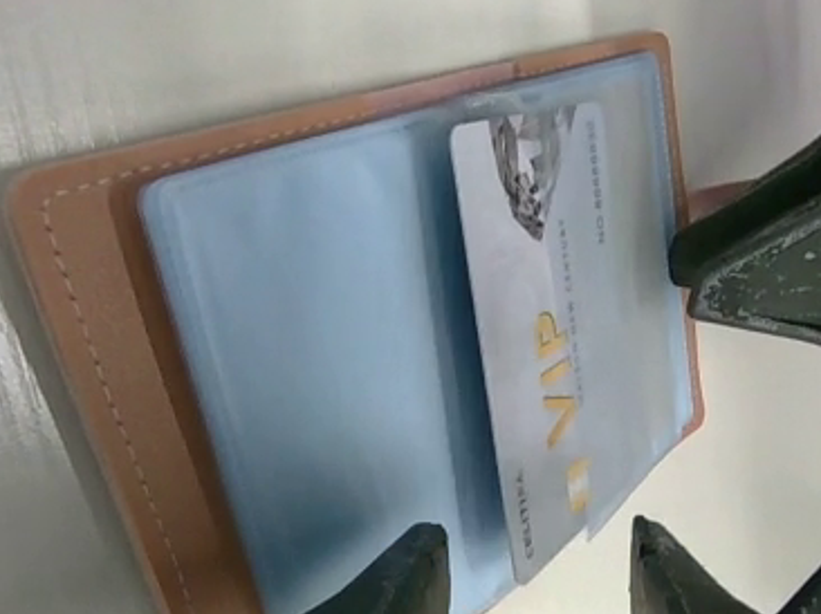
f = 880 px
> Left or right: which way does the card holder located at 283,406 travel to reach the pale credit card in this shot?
right
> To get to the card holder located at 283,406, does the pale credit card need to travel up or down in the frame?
down
